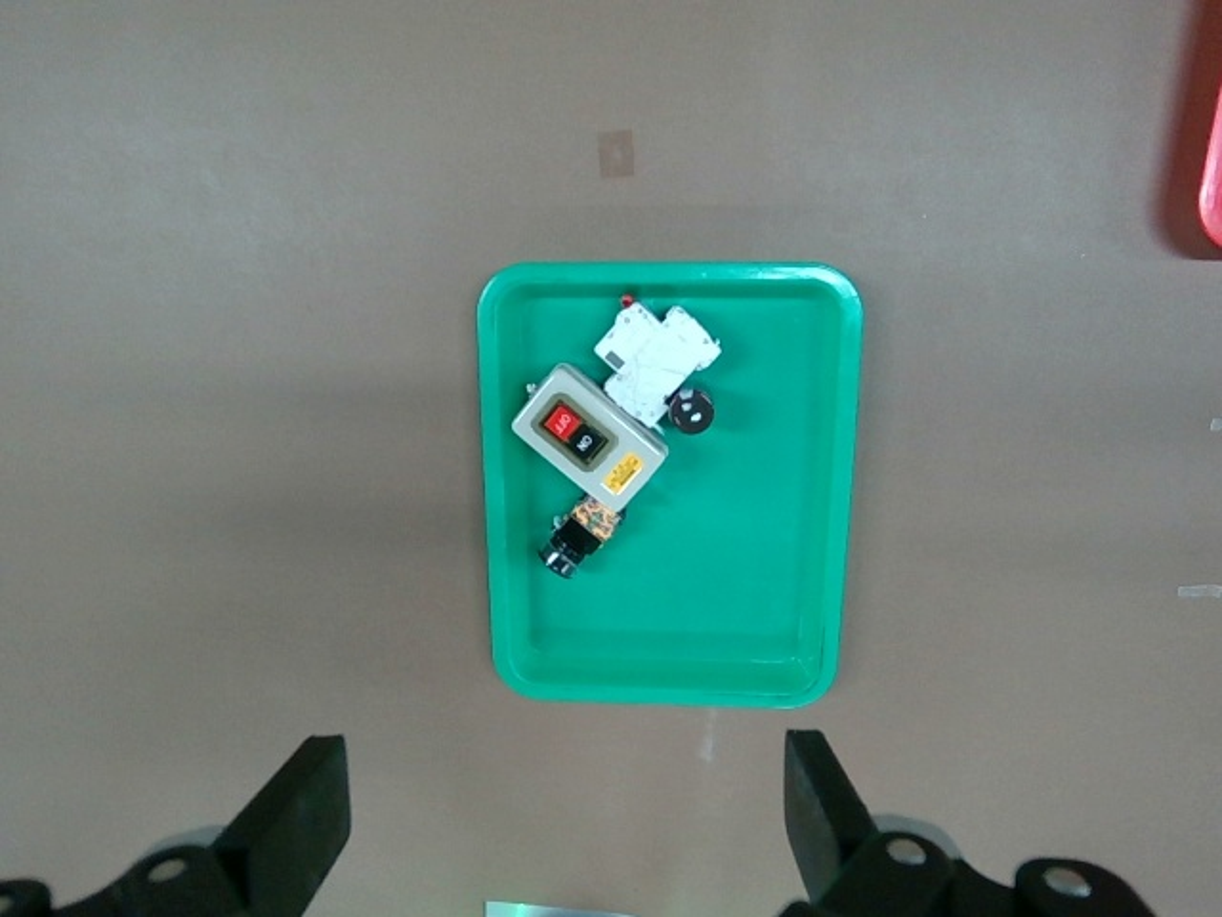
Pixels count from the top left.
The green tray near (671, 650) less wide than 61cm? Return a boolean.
true
